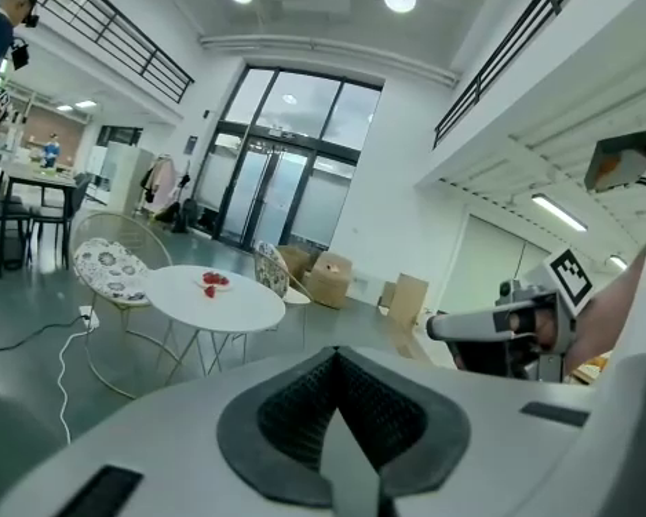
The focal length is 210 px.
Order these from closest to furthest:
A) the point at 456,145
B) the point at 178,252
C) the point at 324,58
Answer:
the point at 456,145
the point at 178,252
the point at 324,58

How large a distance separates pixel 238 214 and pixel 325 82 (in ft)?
12.115

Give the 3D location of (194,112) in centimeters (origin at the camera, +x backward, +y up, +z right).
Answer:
(-396.6, 351.1, -317.8)

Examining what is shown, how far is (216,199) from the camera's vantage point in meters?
4.464

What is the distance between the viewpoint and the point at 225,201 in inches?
172.62

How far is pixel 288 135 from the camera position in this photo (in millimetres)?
4114

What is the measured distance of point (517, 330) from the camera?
14.7cm

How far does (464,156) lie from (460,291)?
9.044 ft

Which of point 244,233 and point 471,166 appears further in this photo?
point 244,233

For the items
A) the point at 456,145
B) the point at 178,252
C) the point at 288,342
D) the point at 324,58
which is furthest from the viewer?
the point at 324,58

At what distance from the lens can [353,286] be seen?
3.807m

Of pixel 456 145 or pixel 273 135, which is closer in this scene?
pixel 456 145

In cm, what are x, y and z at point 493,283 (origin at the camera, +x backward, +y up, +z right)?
(-361.7, -57.2, 358.4)

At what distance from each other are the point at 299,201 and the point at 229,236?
178.8cm

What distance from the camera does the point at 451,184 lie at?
139.76 inches

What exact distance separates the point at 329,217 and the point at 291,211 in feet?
2.694

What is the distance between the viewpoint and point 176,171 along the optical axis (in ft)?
13.243

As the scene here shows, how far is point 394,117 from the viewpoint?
3.546 meters

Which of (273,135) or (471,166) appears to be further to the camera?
(273,135)

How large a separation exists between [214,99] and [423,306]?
260.11 inches

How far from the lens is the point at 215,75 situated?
3838 millimetres

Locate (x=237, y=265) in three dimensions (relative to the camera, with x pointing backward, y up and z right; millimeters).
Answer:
(-3601, -133, -1530)

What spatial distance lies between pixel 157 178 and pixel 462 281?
6.792 m
